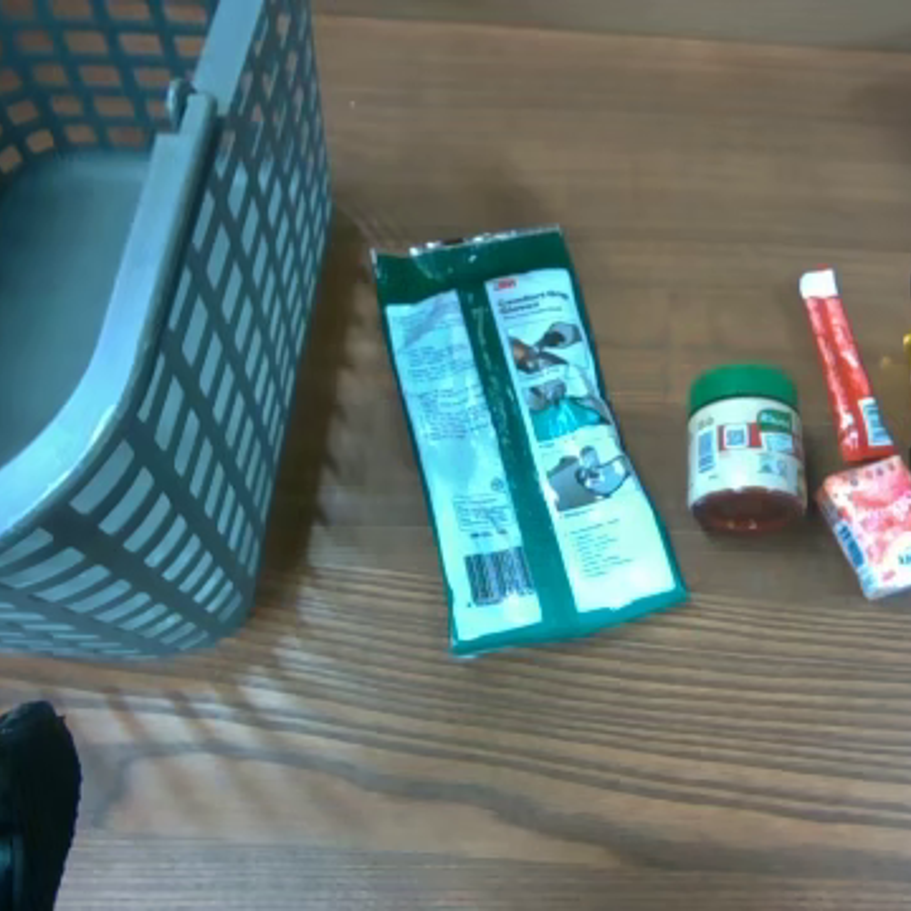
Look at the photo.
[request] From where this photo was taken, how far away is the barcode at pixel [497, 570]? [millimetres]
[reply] 474 millimetres
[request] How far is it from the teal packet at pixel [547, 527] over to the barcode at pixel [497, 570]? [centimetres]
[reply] 4.0 centimetres
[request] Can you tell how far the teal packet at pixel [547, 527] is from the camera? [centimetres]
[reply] 48.8 centimetres
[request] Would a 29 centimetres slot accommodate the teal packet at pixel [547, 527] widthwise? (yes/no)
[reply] Yes
